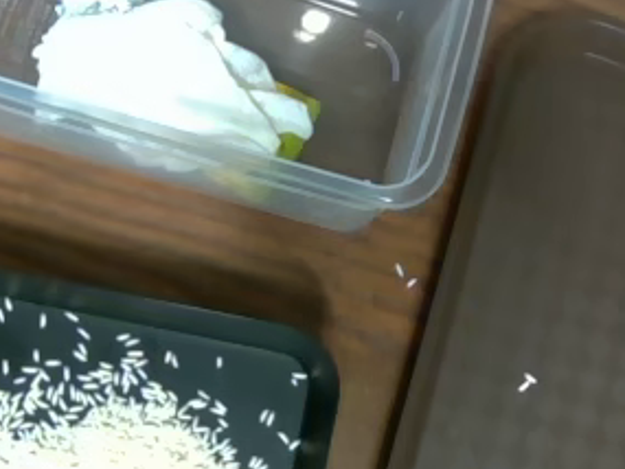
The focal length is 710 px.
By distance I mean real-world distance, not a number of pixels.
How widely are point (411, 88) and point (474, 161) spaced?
0.049 meters

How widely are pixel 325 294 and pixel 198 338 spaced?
0.208ft

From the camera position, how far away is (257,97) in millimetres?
320

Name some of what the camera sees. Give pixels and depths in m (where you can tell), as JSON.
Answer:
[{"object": "tissue", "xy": [163, 69], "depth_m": 0.306}, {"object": "serving tray", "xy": [582, 419], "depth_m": 0.336}, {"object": "tub", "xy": [448, 3]}]

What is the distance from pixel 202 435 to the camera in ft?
1.053

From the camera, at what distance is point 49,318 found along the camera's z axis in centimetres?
32.7

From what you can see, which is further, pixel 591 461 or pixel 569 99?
pixel 569 99

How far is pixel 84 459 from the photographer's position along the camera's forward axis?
0.315 m

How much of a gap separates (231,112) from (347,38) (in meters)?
0.092

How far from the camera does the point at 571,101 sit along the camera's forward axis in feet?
1.222

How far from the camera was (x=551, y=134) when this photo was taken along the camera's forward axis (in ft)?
1.205

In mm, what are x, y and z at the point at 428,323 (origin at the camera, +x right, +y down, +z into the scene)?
(56, 43, 341)

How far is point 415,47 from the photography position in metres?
0.368

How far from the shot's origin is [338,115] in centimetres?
36.1

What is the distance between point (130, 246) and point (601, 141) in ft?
0.805

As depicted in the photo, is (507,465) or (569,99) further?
(569,99)

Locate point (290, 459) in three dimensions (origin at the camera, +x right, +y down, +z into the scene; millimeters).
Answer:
(-10, 103, 322)

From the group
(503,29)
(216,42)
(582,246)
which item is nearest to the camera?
(216,42)
